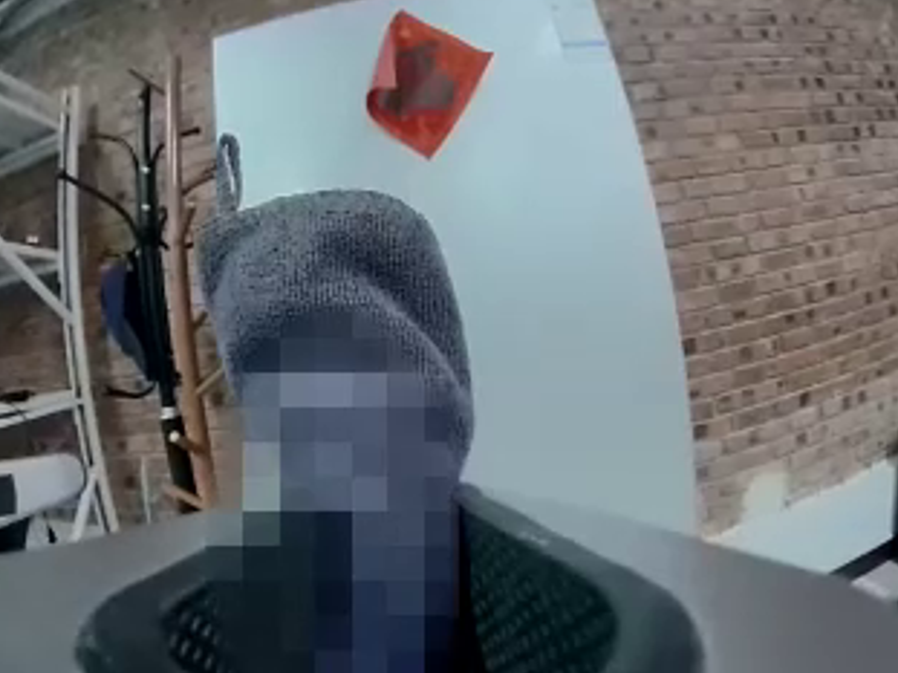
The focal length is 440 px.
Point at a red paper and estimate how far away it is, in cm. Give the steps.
Location: (431, 73)
Opposite edges: (376, 64), (464, 108)
Apparent span = √((464 - 376)² + (108 - 64)²) = 98 px
Actual span ≈ 11.4 cm
Depth = focal length × actual span / apparent span = 440 × 11.4 / 98 = 51.2 cm
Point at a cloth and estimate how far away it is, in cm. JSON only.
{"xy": [339, 336], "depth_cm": 9.9}
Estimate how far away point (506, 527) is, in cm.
8.1
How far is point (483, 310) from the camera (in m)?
0.475
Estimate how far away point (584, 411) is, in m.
0.458
